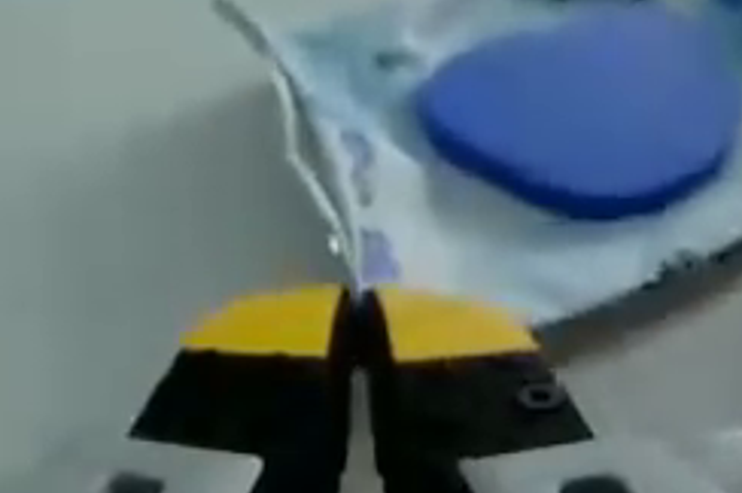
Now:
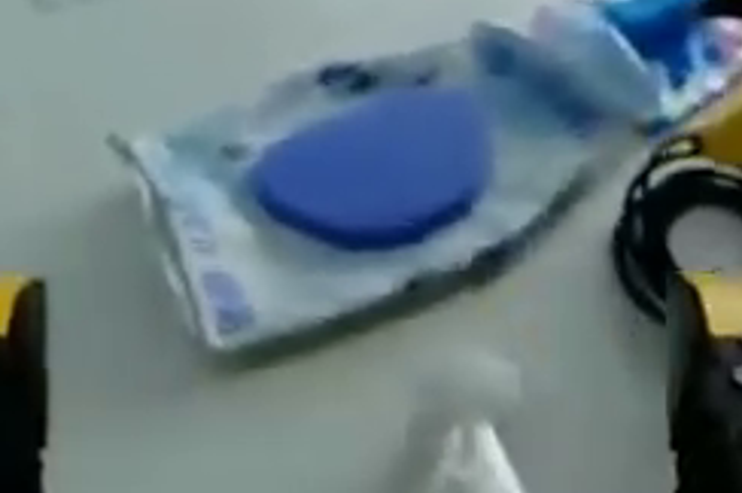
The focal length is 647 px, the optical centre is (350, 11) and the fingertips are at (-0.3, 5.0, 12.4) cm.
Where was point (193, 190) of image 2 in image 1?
[340, 107]
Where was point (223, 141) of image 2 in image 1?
[380, 45]
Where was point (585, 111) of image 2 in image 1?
out of view
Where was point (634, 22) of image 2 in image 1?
out of view
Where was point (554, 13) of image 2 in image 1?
out of view
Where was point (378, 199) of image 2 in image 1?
[606, 148]
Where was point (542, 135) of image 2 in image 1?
out of view
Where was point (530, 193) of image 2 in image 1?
out of view
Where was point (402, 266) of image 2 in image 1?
[641, 244]
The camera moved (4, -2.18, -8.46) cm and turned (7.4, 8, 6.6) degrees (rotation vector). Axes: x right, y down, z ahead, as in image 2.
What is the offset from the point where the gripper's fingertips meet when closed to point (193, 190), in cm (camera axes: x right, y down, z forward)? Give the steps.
Same point in image 1: (340, 107)
Lens distortion: too large to triangulate
Estimated depth ≈ 24.7 cm
Right of the camera ≈ -6.3 cm
Down from the camera ≈ 7.1 cm
Offset = (right, down, depth) - fingertips = (-6.3, 7.1, 24.7) - (-0.3, 5.0, 12.4) = (-6.0, 2.1, 12.3) cm
If I closed now, would that point be between the fingertips? no
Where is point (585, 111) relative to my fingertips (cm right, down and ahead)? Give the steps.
Same point in image 1: out of view, so can't triangulate
Estimated depth ≈ 28.6 cm
Right of the camera ≈ 11.0 cm
Down from the camera ≈ 4.6 cm
Offset = (right, down, depth) - fingertips = (11.0, 4.6, 28.6) - (-0.3, 5.0, 12.4) = (11.3, -0.4, 16.2) cm
If I closed now, would that point be between the fingertips? no
